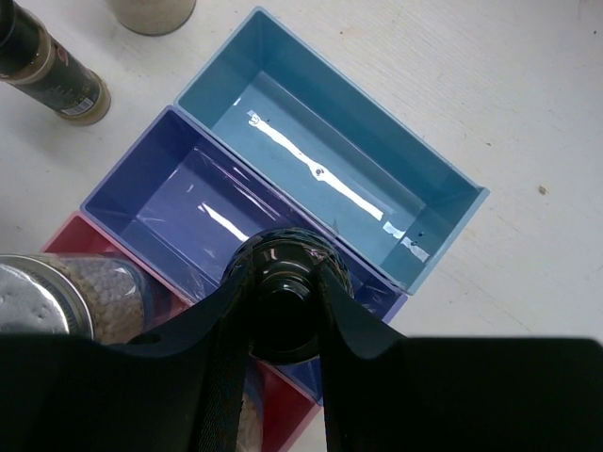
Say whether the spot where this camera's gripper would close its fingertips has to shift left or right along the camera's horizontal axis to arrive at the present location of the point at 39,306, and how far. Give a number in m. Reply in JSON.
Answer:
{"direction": "left", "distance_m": 0.075}

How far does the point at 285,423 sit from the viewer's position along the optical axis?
8.09 inches

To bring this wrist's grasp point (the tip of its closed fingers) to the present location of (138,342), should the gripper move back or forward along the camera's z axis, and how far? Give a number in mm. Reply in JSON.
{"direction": "back", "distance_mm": 75}

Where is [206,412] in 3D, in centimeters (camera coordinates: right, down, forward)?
(-1.8, 3.5, 7.1)

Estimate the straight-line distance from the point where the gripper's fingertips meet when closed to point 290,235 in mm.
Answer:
21

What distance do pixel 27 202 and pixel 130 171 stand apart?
4.42 inches

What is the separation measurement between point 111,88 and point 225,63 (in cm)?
10.9

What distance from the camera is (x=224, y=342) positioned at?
8.6 centimetres

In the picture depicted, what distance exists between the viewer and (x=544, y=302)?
28.2 cm

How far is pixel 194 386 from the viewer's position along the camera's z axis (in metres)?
0.062

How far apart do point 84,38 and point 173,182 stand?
0.127 meters

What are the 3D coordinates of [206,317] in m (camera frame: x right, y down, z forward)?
(-0.023, 0.021, 0.091)

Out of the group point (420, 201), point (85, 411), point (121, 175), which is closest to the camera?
point (85, 411)

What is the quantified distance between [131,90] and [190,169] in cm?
7.5

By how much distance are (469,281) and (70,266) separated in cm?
25.9

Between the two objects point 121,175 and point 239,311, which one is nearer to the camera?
point 239,311

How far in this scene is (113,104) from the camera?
10.53 inches

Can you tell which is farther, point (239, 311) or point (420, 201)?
point (420, 201)

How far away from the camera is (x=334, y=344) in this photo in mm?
73

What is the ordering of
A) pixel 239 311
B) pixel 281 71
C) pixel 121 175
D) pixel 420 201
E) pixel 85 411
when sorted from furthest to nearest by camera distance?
1. pixel 420 201
2. pixel 281 71
3. pixel 121 175
4. pixel 239 311
5. pixel 85 411

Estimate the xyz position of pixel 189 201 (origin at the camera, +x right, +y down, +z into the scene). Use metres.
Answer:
(-0.080, -0.021, 0.264)

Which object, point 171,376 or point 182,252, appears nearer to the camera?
point 171,376

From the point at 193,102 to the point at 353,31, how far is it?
0.478 ft

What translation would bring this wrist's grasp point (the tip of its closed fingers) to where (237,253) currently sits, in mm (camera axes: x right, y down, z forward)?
(-23, -6, 19)

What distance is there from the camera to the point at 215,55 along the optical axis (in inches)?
7.88

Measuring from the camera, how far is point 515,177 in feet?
0.935

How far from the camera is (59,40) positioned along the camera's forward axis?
0.875 ft
